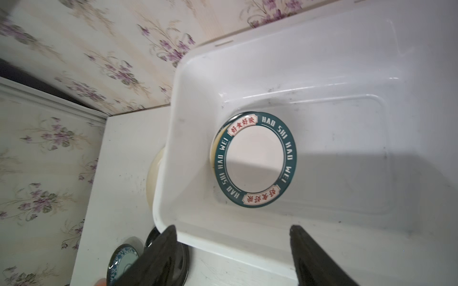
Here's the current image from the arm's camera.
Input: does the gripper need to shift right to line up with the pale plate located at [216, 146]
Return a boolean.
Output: False
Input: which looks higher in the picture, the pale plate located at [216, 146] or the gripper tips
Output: The pale plate located at [216, 146]
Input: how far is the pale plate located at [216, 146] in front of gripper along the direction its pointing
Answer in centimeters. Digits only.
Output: 27
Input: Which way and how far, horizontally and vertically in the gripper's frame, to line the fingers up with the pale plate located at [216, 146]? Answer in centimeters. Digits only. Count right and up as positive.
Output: -3, -9
